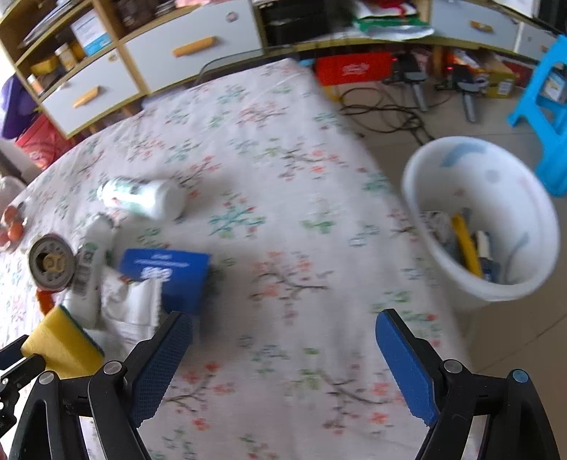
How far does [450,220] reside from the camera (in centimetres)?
26.0

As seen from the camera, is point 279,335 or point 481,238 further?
point 481,238

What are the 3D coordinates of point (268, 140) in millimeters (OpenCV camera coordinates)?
(-15, -106, 249)

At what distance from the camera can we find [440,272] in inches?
6.10

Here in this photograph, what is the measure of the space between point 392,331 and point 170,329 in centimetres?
8.8

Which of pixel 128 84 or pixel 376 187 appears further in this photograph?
pixel 128 84

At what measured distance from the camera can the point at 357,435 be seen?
0.370 ft

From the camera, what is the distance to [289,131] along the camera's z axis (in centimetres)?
24.8

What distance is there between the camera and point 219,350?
0.157 m

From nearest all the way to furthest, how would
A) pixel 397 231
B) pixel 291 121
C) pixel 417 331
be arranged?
pixel 417 331
pixel 397 231
pixel 291 121

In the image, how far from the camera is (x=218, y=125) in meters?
0.280

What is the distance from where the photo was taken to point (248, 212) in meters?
0.208

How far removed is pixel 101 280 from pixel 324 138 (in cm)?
25.1

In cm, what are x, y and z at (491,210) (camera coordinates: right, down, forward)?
(28.6, -3.9, 24.5)

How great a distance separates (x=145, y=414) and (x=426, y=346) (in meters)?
0.100

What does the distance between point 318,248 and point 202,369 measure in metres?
0.124

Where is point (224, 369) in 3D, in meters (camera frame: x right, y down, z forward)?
(-0.041, 0.091, 0.149)

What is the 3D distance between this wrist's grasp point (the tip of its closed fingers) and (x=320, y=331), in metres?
0.041

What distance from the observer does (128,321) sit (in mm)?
139

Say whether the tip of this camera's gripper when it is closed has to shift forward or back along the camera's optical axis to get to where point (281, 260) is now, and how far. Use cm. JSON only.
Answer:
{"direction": "forward", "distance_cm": 5.3}

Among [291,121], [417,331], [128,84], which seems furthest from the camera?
[128,84]

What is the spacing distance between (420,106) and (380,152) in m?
0.261

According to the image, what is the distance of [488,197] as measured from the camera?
240mm

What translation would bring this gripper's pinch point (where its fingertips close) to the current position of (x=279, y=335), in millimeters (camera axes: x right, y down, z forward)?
(-3, 29, 26)

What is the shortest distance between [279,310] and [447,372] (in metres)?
0.119

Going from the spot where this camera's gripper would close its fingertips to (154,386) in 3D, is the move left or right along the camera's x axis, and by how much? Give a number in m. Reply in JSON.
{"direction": "left", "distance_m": 0.045}
